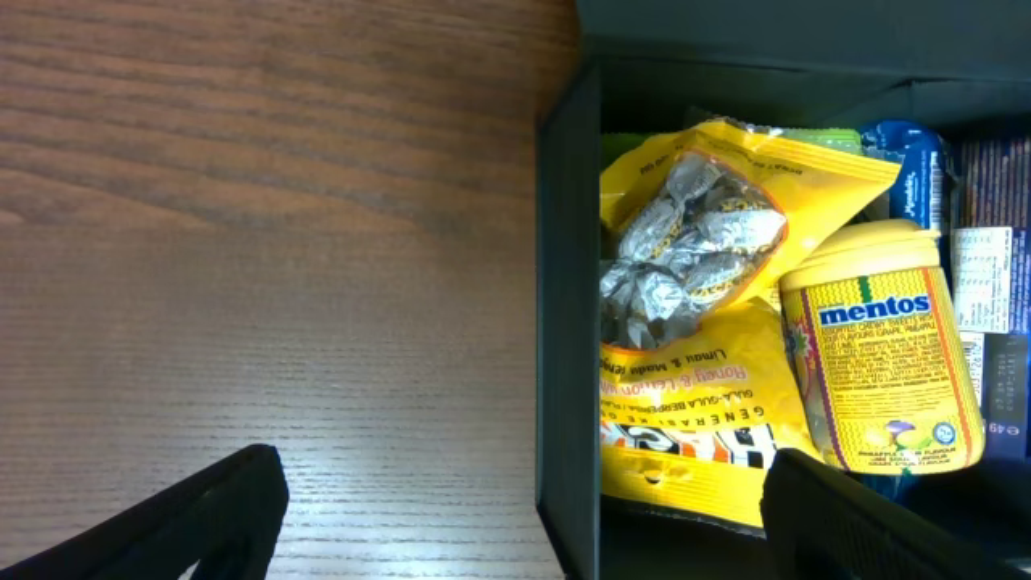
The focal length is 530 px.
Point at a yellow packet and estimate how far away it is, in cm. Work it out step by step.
Location: (703, 413)
Opposite edges: (673, 343), (725, 522)
Apparent size = √((725 - 673)² + (522 - 343)²) = 186 px
Real size ≈ 6.8 cm
Distance from the camera = focal length · real size / apparent size = 530 · 6.8 / 186 = 19.4 cm
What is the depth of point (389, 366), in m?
0.24
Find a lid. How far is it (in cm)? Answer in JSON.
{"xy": [872, 248], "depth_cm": 19.2}
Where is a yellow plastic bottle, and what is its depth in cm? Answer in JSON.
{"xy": [893, 416], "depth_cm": 18.5}
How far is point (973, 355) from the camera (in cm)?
21.1
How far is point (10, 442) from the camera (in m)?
0.21
